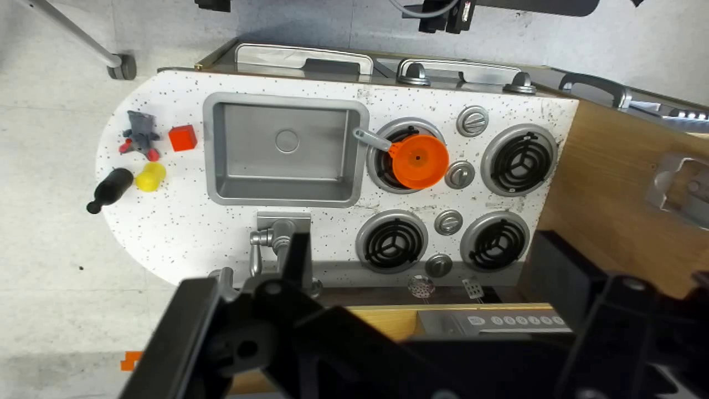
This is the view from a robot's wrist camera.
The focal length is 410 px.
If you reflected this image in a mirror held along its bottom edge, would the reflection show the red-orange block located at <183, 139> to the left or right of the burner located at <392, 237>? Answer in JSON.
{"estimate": "left"}
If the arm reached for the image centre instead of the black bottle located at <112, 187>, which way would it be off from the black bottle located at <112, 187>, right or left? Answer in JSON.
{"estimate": "right"}
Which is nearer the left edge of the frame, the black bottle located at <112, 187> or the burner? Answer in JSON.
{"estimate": "the black bottle"}
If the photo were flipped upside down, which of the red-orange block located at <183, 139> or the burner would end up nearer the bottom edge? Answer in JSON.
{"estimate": "the red-orange block"}
